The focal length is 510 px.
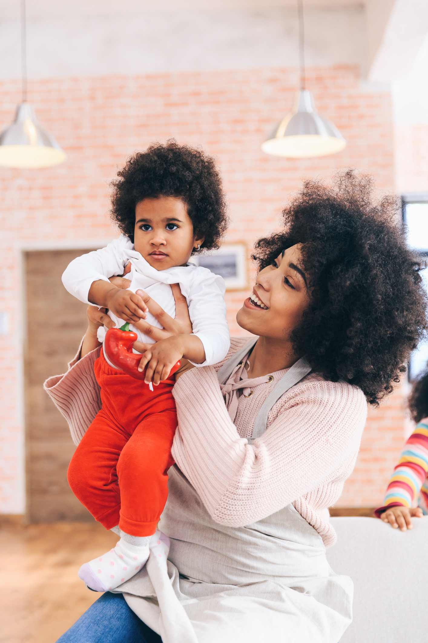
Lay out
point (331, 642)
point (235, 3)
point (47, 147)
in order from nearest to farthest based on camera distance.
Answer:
point (331, 642) → point (47, 147) → point (235, 3)

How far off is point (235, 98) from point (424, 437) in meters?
3.51

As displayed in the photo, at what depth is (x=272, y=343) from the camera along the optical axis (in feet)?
4.54

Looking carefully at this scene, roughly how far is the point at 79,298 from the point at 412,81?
4447mm

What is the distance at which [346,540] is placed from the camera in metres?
1.54

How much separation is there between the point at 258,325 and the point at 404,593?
90cm

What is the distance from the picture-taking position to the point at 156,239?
1.34 meters

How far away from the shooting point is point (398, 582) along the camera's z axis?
1.48 meters

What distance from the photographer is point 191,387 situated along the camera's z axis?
1228mm

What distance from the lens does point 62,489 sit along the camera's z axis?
450cm

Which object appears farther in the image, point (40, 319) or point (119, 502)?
point (40, 319)

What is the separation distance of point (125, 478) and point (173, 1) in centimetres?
434

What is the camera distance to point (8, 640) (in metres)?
2.66

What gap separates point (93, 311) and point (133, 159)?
1.64 ft

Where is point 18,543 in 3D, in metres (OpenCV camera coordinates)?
(-1.55, 1.75, 4.03)

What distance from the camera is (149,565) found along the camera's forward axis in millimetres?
1166

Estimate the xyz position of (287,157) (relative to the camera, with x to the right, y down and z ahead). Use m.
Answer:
(0.64, -1.42, 4.42)

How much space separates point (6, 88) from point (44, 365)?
2.47 m

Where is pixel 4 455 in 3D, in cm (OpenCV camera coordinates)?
(-183, 118, 447)

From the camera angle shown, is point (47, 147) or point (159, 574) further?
point (47, 147)

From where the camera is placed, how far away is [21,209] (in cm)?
453

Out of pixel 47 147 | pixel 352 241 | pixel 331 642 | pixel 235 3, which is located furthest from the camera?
pixel 235 3

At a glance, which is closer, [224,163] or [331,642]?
[331,642]
